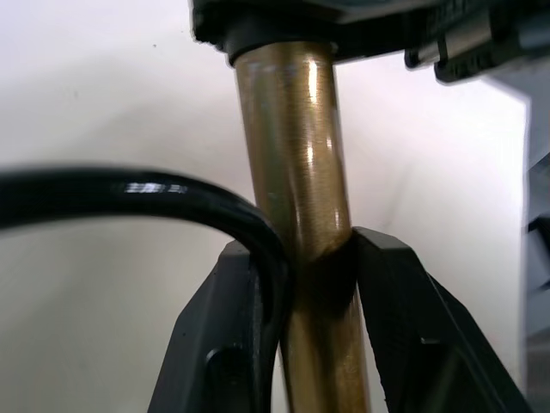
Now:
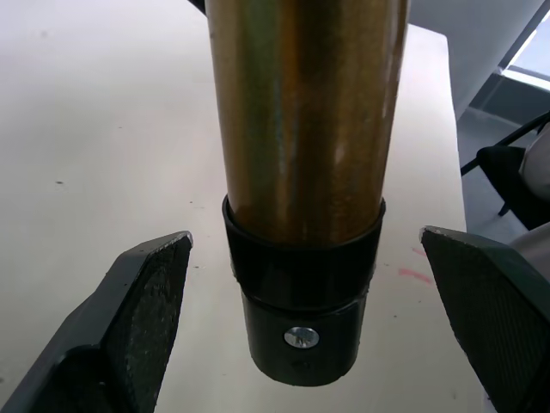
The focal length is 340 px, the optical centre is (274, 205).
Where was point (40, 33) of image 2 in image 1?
[155, 42]
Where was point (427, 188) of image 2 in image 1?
[486, 266]
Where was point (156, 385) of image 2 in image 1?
on the gripper
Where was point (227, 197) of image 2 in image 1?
moved
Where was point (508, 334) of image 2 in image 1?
on the gripper
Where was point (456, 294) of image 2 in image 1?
on the gripper
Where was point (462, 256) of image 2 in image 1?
on the gripper
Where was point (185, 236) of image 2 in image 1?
on the gripper
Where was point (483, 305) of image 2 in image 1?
on the gripper
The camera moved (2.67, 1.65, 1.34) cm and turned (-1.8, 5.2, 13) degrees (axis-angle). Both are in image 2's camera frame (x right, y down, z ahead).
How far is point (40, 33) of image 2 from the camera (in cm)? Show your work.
In image 1: (155, 42)
Lens distortion: small
Corrected for the turn = (155, 42) rotated by (1.8, -5.2, -13) degrees = (80, 58)
Shift in x = 80 - 40 = 40 px
Pixels from centre = 80 - 274 = -194 px
Depth = (focal length * move right - pixels from centre * move ahead) / shift = (340 * 2.67 - (-194) * 1.34) / 40 = (907.8 - (-259.96)) / 40 = 1167.76 / 40 = 29.2 cm
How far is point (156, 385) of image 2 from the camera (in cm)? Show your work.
In image 1: it moves with the camera, so can't triangulate
Depth by eye: about 7.2 cm
